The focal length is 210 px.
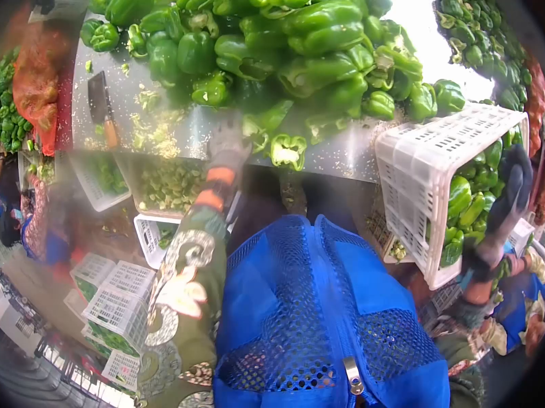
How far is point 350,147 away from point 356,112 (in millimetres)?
105

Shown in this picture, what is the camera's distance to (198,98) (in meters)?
0.402

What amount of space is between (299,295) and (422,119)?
0.558 meters

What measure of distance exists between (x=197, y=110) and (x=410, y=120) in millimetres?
585

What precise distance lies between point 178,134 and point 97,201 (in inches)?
33.51

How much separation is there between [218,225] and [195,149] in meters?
0.265

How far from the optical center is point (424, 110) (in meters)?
0.400

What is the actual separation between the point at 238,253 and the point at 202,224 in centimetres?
11.3

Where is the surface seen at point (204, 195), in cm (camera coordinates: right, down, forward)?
(-11.5, -1.3, 34.5)

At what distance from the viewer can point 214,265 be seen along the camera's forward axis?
29.7 cm

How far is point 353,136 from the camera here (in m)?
0.496

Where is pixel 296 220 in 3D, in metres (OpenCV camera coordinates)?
(0.038, 0.026, 0.337)

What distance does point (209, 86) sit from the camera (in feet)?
1.256

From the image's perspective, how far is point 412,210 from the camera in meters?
0.418

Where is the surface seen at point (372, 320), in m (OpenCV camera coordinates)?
(0.110, 0.128, 0.183)

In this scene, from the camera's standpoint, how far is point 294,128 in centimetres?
52.9

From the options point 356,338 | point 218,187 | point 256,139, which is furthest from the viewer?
point 256,139

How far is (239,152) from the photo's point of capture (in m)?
0.410

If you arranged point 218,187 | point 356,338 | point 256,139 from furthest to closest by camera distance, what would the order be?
1. point 256,139
2. point 218,187
3. point 356,338

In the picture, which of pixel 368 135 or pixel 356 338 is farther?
pixel 368 135

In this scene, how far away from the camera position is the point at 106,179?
83.9cm
